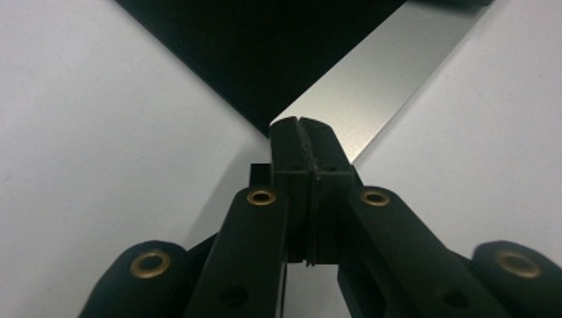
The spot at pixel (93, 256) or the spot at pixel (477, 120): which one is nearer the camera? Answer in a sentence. The spot at pixel (93, 256) and the spot at pixel (477, 120) differ in depth, and the closer of them is the spot at pixel (93, 256).
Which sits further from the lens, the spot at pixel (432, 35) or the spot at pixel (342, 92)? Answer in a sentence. Of the spot at pixel (342, 92) and the spot at pixel (432, 35), the more remote from the camera is the spot at pixel (432, 35).
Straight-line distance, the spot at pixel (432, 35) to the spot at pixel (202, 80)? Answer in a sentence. In the real scene, the spot at pixel (432, 35) and the spot at pixel (202, 80) are separated by 0.105 metres, point to point.
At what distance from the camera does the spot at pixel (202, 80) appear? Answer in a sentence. From the lens, the spot at pixel (202, 80) is about 0.118 metres away.
